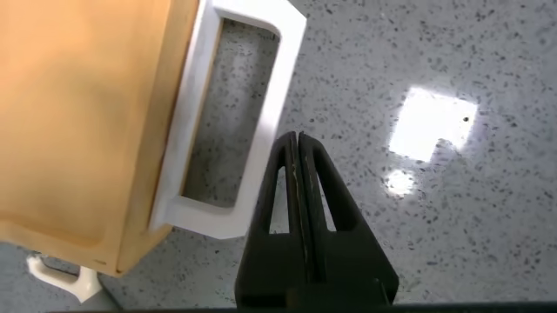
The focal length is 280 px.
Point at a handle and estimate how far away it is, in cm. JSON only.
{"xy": [219, 222], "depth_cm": 17.3}
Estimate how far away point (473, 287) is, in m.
0.21
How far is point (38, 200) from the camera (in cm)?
15.0
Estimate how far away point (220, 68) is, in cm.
20.4
